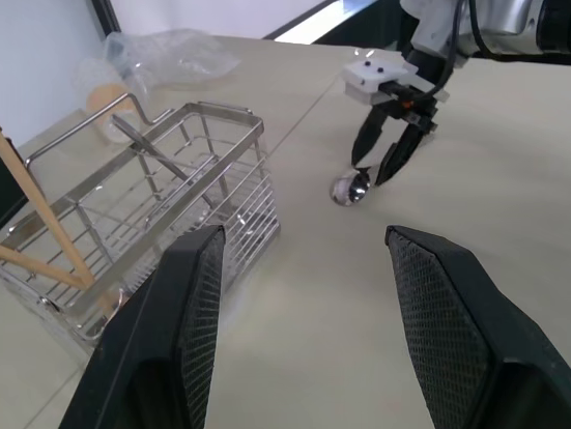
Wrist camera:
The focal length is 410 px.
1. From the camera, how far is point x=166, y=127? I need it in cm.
approximately 33.3 centimetres
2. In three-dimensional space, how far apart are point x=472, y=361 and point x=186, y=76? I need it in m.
approximately 0.635 metres
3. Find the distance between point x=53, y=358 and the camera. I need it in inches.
approximately 13.6 inches
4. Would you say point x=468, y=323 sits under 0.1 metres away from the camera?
yes
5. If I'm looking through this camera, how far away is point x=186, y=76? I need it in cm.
approximately 62.4 centimetres
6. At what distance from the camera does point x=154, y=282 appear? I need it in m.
approximately 0.070 metres
